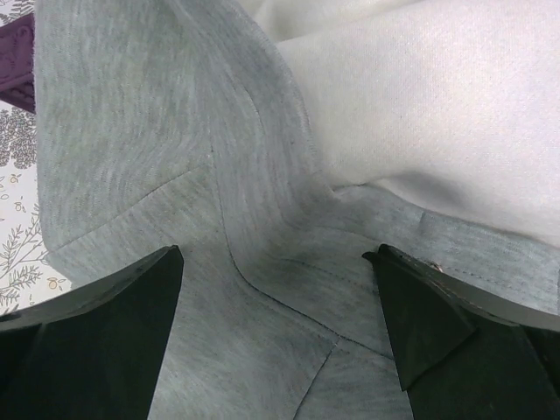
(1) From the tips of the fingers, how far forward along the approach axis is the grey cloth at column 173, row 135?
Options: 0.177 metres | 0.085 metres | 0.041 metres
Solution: 0.041 metres
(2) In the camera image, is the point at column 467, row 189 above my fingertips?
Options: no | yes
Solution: yes
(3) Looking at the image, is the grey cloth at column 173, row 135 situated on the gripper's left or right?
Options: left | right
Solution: left
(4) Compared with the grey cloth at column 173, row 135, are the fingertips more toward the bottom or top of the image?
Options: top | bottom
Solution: bottom
